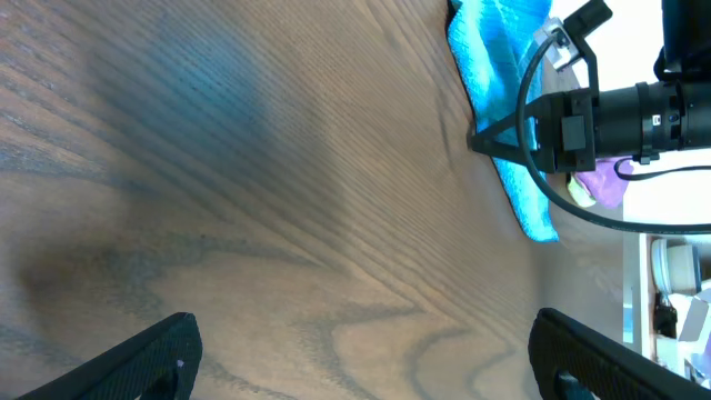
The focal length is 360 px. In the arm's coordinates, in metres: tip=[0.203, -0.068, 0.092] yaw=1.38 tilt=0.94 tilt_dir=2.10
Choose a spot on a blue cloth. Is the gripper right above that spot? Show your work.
Blue cloth: pixel (494, 26)
Where the gripper would land: (194, 287)
Offset right in the image ≈ 0.259 m
Offset up in the image ≈ 0.231 m
Image right, in the arm's axes = (cos(yaw), sin(yaw)) = (cos(1.38), sin(1.38)) = (0.190, 0.982)
Image up, in the arm's axes = (-sin(yaw), cos(yaw)) = (-0.982, 0.190)
Move = offset right × image right + offset up × image up = 0.259 × (0.190, 0.982) + 0.231 × (-0.982, 0.190) = (-0.178, 0.298) m
New position = tip + move = (0.203, -0.068) + (-0.178, 0.298) = (0.025, 0.230) m
Length of the move = √((-0.178)² + 0.298²) = 0.347 m
Lined up (within 0.02 m)? 0.347 ≥ 0.02, so no
